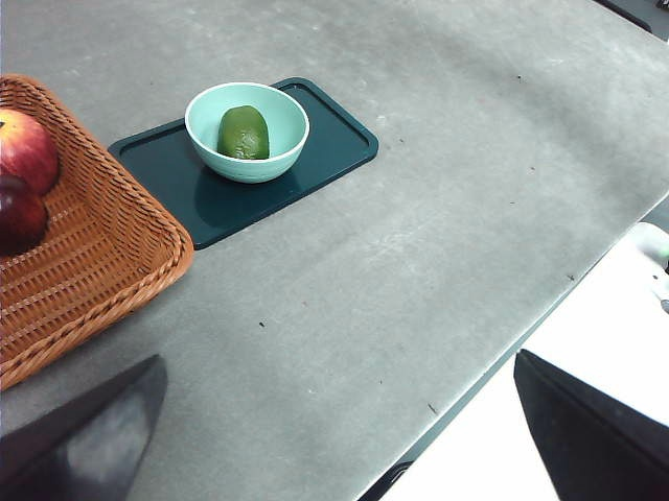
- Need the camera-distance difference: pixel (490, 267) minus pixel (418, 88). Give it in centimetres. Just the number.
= -16.9
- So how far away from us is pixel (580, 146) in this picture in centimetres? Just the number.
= 63.7
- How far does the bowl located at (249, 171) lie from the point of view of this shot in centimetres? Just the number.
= 46.7
